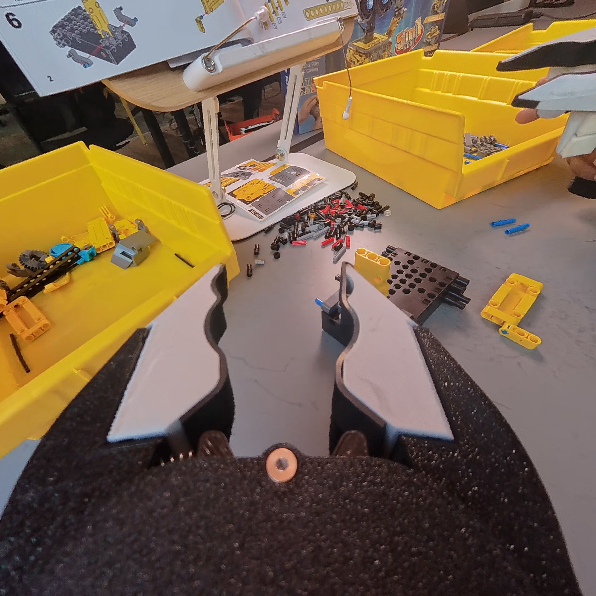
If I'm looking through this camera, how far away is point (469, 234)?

0.290 metres

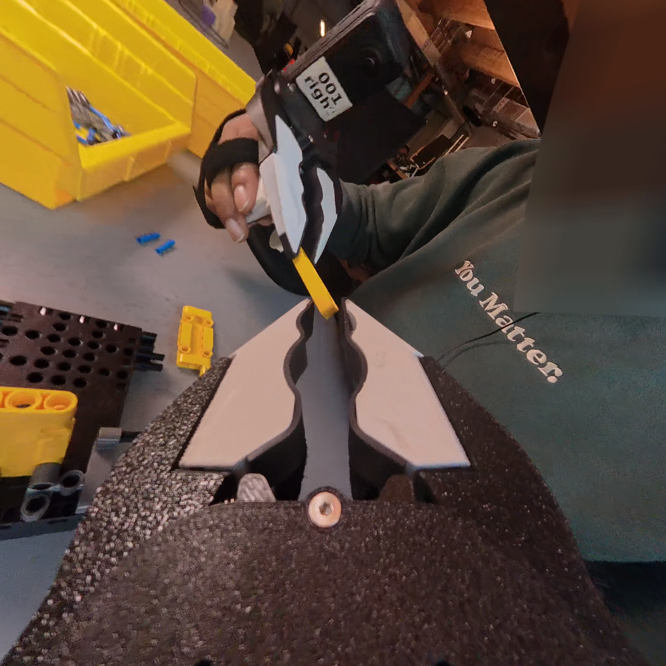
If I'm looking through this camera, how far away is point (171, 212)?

0.307 metres

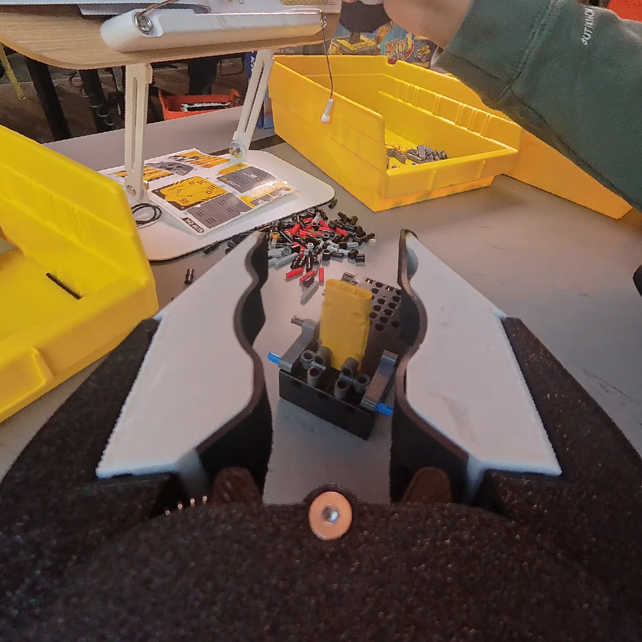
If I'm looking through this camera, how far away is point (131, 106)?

0.284 metres

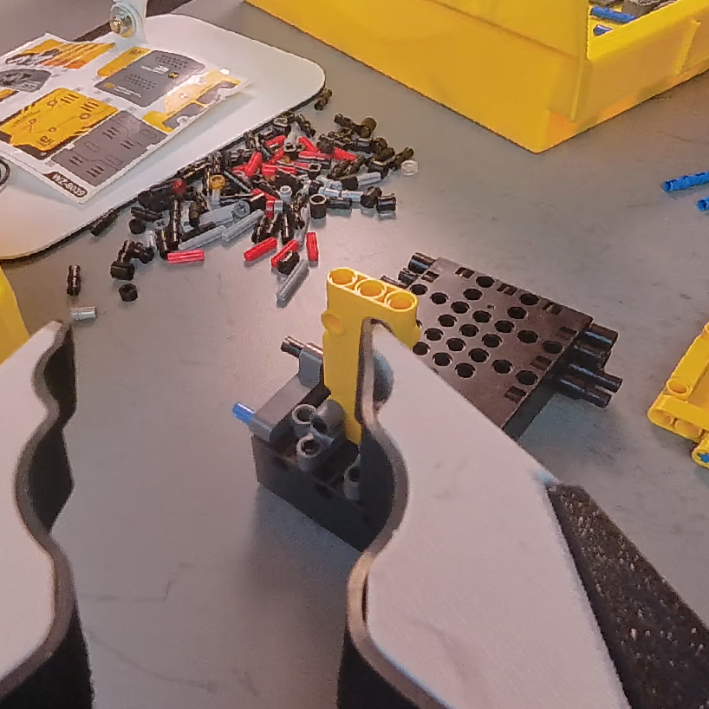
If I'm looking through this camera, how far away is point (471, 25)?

0.342 metres

